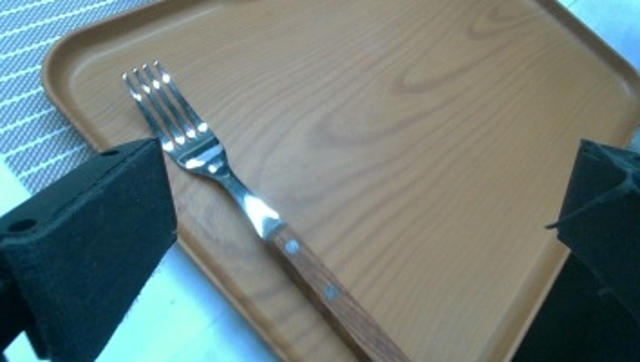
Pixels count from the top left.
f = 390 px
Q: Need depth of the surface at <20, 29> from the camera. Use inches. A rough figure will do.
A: 8 in.
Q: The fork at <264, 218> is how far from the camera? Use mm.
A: 186 mm.
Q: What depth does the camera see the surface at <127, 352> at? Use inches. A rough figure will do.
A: 6 in.
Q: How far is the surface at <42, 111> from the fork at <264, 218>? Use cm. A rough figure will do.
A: 12 cm.
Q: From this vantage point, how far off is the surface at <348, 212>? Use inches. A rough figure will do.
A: 8 in.
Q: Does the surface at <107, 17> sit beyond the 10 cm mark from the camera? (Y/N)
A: Y.
